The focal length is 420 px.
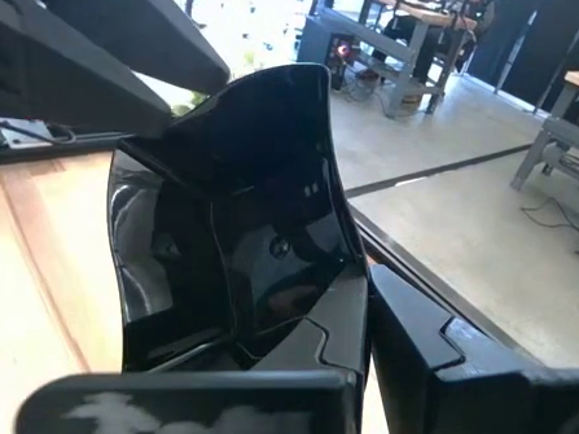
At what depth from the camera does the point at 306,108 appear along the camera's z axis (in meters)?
0.126

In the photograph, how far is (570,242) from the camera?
241.2 cm

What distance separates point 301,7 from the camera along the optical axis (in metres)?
4.095

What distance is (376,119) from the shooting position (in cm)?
343.5

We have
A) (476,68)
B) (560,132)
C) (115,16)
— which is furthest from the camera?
(476,68)

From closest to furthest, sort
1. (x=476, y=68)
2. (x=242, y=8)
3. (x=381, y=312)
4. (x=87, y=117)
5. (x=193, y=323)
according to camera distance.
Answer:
(x=381, y=312), (x=87, y=117), (x=193, y=323), (x=242, y=8), (x=476, y=68)

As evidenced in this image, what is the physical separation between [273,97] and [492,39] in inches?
209.23

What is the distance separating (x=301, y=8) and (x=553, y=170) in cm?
276.7

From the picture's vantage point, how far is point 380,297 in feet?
0.287

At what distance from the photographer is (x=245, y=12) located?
4293mm

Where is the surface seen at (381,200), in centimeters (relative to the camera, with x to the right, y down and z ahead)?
(53.7, -9.9, 241.4)

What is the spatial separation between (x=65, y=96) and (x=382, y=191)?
2.467 metres

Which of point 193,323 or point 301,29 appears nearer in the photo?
point 193,323

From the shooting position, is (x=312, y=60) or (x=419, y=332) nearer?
(x=419, y=332)

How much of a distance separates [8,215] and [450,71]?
383.4cm

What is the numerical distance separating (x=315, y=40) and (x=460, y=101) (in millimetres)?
1832

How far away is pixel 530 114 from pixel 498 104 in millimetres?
377

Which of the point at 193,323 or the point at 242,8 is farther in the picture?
the point at 242,8

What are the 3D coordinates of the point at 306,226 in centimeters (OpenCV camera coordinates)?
(0.6, 0.3, 13.4)

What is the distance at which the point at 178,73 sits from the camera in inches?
5.67

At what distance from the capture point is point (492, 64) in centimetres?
458.1

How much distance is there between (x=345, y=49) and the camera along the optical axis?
3581 mm

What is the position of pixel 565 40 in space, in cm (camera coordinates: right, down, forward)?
(281.6, -180.5, 399.0)
